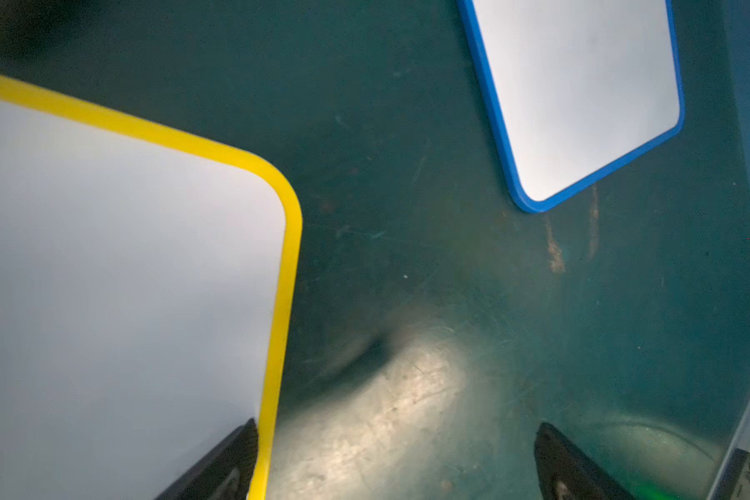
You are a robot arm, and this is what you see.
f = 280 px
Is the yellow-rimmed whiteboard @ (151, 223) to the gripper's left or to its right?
Left, that's it.
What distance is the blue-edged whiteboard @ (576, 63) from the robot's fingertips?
0.206 m.
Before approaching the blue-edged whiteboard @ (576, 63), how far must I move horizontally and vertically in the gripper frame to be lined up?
You'd move 0.107 m right and 0.112 m up.
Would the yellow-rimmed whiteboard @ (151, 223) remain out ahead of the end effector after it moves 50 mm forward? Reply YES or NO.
NO
